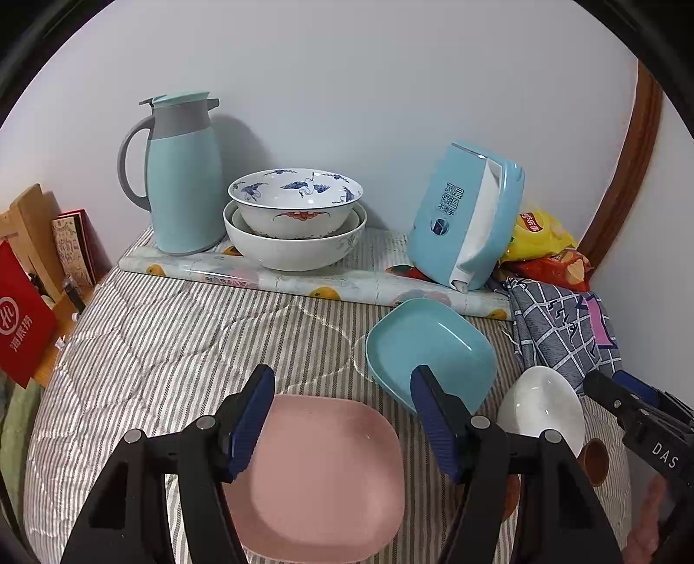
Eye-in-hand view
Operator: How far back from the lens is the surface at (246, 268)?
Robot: The surface at (246, 268) appears at a camera distance of 12.6 inches.
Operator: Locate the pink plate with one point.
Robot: (321, 477)
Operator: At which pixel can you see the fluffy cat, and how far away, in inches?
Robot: I can't tell, because I don't see any fluffy cat.
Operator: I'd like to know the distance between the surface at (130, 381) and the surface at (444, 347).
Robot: The actual distance between the surface at (130, 381) and the surface at (444, 347) is close to 14.3 inches.
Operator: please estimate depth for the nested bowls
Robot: The camera sees the nested bowls at a depth of 10.8 inches.
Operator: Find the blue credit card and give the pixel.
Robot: I'd need a view that shows the blue credit card, and this one doesn't.
